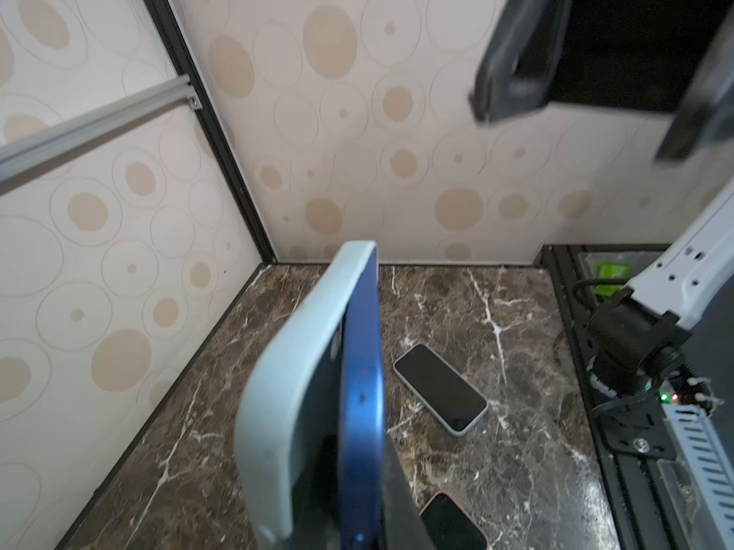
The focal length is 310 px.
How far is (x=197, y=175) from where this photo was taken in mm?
693

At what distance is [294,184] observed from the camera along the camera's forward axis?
2.512 ft

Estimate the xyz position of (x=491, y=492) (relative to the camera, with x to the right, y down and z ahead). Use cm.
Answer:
(15.6, 25.6, 39.4)

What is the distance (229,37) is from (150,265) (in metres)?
0.447

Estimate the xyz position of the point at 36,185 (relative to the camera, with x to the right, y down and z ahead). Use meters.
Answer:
(-0.476, -0.121, 0.426)

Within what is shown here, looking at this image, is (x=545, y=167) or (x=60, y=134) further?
(x=545, y=167)

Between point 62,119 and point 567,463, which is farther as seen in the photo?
point 62,119

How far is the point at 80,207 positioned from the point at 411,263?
67.3cm

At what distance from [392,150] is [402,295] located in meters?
0.291

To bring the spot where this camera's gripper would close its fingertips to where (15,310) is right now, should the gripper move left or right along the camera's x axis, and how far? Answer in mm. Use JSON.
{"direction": "left", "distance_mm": 487}

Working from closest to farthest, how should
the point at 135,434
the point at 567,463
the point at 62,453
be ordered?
the point at 567,463, the point at 62,453, the point at 135,434

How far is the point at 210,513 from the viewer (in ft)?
1.413

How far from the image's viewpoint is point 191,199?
679 millimetres

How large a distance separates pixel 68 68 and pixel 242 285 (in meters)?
0.515

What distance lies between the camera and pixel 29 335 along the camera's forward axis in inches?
16.76

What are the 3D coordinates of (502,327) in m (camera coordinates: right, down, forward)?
(0.244, 0.090, 0.568)

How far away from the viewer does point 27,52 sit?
0.414 meters

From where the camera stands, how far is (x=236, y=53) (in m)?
0.610

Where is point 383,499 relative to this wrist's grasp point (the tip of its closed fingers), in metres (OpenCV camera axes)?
(0.008, -0.004, -0.025)

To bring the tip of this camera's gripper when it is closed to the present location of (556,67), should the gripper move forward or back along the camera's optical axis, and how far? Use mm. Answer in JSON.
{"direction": "forward", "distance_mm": 43}

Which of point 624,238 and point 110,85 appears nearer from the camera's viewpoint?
point 110,85

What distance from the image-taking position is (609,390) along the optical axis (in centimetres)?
43.9

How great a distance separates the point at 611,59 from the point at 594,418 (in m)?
0.453

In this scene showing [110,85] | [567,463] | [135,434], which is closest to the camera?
[567,463]

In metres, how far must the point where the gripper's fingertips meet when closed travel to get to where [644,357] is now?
0.416

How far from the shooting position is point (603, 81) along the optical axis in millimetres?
131

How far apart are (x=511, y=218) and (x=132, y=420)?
0.852m
